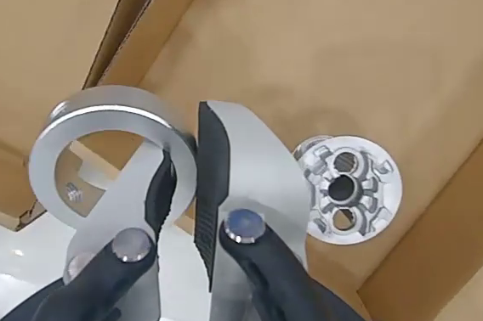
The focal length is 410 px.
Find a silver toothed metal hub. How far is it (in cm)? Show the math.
Location: (354, 180)
Edge pixels: (341, 136), (361, 241)
Apparent span = √((361 − 341)² + (241 − 136)²) = 107 px
Actual span ≈ 6.5 cm
Distance from the camera = focal length × actual span / apparent span = 410 × 6.5 / 107 = 24.9 cm
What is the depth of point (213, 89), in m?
0.272
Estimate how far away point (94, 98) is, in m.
0.120
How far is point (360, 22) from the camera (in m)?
0.258
